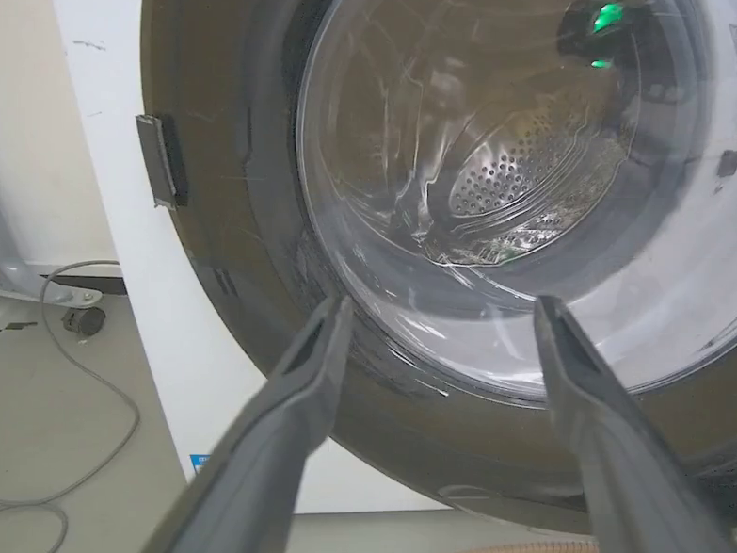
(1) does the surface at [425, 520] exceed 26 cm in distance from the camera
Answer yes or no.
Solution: yes
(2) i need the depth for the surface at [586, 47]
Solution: 33.4 cm
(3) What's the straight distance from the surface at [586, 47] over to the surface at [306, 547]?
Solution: 60.6 cm
